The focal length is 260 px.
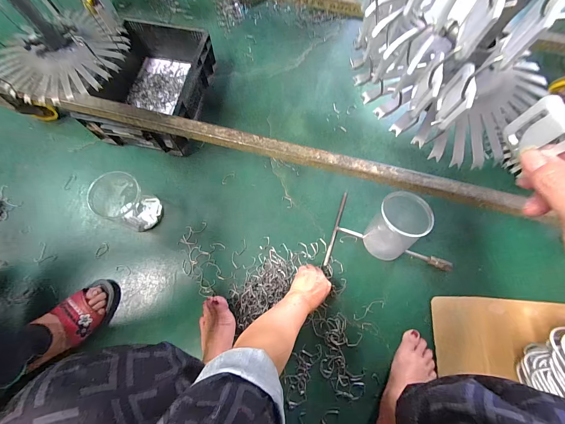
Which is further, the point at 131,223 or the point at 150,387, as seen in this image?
the point at 131,223

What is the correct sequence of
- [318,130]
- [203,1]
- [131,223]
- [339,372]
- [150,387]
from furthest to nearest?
1. [203,1]
2. [318,130]
3. [131,223]
4. [339,372]
5. [150,387]

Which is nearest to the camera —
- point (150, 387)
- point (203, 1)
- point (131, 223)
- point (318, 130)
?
point (150, 387)

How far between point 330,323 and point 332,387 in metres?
0.124

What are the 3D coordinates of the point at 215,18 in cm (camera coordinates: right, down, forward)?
(-22.5, -65.2, 88.6)

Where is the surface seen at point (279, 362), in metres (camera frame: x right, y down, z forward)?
(-0.003, 0.195, 0.341)

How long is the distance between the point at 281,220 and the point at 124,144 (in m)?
0.482

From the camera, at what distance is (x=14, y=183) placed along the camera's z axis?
0.703 metres

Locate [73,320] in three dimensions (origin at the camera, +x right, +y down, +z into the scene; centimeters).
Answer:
(-43.0, 22.4, 54.2)

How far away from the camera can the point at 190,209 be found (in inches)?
26.06

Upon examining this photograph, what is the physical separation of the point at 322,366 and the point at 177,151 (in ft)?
2.045

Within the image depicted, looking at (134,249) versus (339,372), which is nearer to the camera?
(339,372)

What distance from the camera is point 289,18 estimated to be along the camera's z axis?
882 millimetres

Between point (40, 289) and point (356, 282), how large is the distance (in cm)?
72.3

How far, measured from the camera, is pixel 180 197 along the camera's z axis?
0.668m

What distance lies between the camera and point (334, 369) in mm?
561

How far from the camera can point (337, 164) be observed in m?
0.535

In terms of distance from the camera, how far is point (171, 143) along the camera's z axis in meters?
0.677

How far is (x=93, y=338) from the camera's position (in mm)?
548

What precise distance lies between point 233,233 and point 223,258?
0.206ft

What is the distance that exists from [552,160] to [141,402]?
358 millimetres

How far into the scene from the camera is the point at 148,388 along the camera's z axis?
24.1 centimetres

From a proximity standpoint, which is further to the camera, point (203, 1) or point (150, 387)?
point (203, 1)
